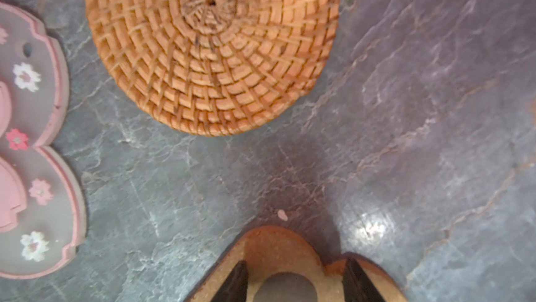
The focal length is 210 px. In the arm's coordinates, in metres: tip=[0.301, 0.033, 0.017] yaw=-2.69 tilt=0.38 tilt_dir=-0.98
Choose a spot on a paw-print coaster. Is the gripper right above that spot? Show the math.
Paw-print coaster: at (279, 246)
Going straight down, the gripper lands at: (291, 269)
Offset right in the image ≈ -0.006 m
Offset up in the image ≈ 0.011 m
Image right, in the arm's axes = (cos(yaw), sin(yaw)) = (cos(-2.69), sin(-2.69)) = (-0.900, -0.436)
Image up, in the arm's axes = (-sin(yaw), cos(yaw)) = (0.436, -0.900)
Move = offset right * image right + offset up * image up = -0.006 * (-0.900, -0.436) + 0.011 * (0.436, -0.900) = (0.010, -0.007) m
New position = tip + move = (0.301, 0.033) + (0.010, -0.007) = (0.311, 0.026) m
Length of the move = sqrt(0.010^2 + (-0.007)^2) = 0.012 m
Lined up (within 0.02 m)? 0.012 < 0.02, so yes
